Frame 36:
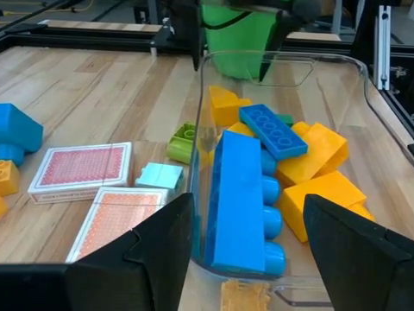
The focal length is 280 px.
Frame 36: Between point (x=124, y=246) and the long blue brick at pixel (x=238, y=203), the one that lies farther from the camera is the long blue brick at pixel (x=238, y=203).
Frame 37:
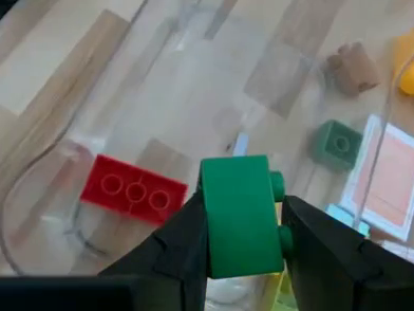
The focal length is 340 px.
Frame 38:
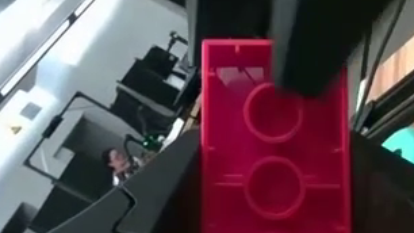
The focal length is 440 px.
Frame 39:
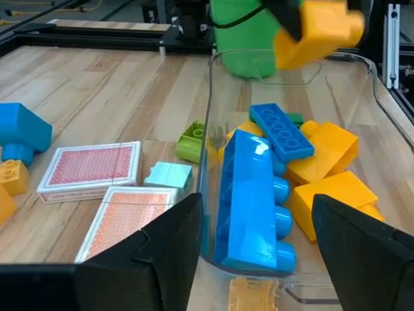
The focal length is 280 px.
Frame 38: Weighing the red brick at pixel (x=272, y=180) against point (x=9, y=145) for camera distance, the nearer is the red brick at pixel (x=272, y=180).
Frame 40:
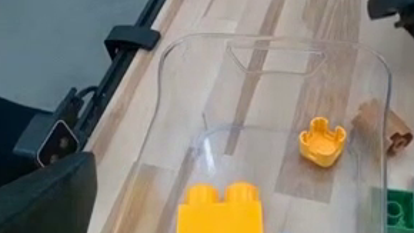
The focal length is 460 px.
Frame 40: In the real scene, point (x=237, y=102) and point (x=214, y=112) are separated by 25 millimeters, point to point.
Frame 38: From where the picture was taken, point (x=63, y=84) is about 4506 millimeters away.
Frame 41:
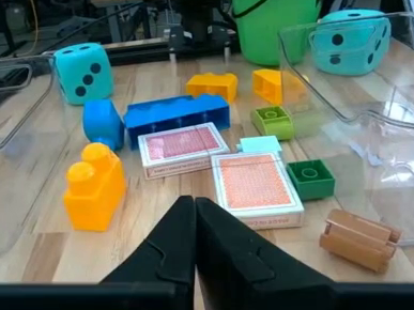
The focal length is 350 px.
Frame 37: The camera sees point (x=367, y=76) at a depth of 295 millimeters.
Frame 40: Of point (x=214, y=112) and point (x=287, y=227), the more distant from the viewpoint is point (x=214, y=112).
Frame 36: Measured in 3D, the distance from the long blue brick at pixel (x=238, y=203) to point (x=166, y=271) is 152 millimeters.
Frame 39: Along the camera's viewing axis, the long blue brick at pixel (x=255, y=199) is 220 millimeters out.
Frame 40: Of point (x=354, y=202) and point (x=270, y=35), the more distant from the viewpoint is point (x=270, y=35).
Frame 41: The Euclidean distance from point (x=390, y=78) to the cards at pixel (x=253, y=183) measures 338 millimeters.
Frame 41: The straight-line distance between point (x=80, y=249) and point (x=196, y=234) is 236 millimeters.
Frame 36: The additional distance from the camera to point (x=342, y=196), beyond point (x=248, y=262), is 48 millimeters.
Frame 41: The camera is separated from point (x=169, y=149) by 375 millimeters.
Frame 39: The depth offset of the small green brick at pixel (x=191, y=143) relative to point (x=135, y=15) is -3199 millimeters.
